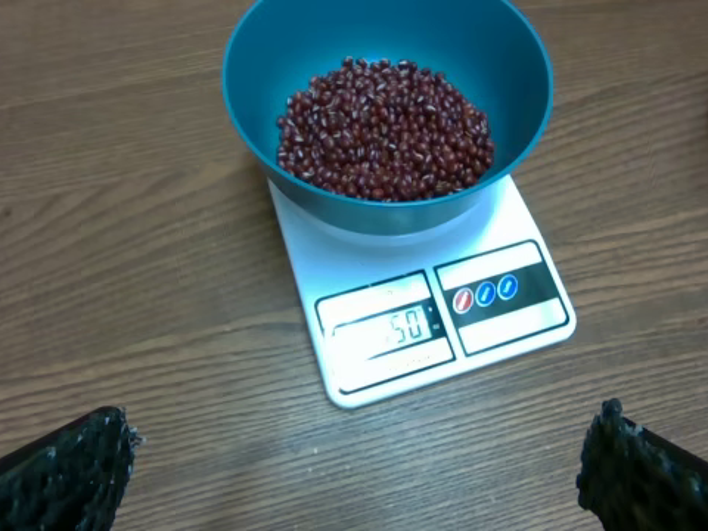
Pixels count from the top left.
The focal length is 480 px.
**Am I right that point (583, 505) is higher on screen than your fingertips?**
No

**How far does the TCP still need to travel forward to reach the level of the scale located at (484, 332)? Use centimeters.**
Around 16.1 centimeters

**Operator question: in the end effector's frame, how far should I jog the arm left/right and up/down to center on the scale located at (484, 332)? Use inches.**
Right by 2.7 inches and down by 3.3 inches

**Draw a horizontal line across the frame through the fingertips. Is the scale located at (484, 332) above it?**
Yes

